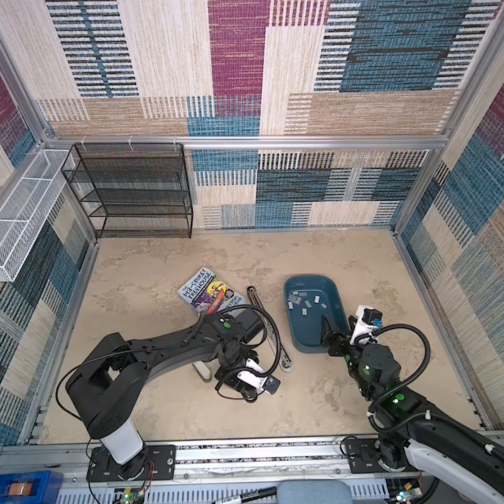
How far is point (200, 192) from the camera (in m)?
1.147
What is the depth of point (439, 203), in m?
1.025
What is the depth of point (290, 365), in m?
0.888
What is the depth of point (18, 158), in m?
0.861
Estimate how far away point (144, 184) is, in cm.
110.7
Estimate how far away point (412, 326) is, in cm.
64.4
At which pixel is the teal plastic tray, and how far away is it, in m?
(309, 297), 1.029 m
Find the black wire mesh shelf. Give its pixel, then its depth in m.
(126, 187), 1.123 m
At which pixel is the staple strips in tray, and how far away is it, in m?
(295, 298), 1.028 m
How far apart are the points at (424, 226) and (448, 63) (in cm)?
49.9
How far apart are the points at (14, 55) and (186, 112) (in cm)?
43.3
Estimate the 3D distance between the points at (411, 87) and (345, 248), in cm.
53.9
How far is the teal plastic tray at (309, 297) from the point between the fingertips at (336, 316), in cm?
20.8
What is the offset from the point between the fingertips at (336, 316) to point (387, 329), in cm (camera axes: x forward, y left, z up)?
-15.1, -5.8, 0.0
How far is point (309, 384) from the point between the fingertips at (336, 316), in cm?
20.5
